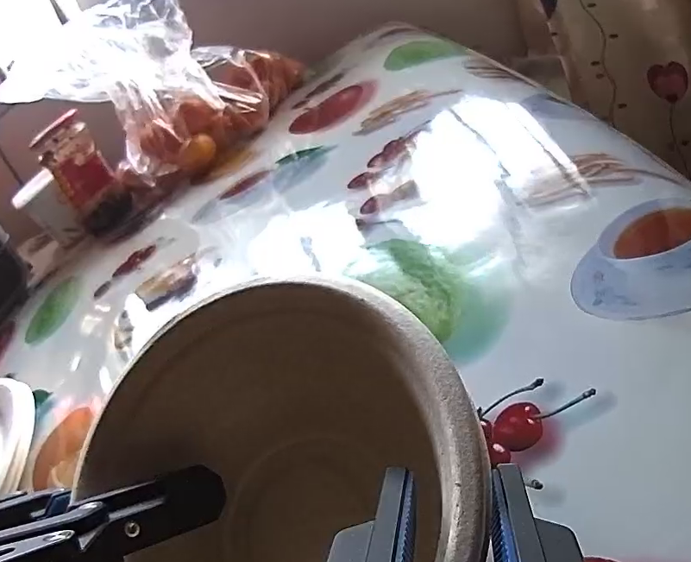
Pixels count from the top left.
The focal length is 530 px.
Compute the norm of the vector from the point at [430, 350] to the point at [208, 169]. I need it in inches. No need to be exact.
It's about 18 in.
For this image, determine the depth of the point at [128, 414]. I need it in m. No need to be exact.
About 0.16 m from the camera.
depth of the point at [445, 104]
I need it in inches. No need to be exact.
It's 15 in away.
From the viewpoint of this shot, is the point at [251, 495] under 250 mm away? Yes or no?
yes
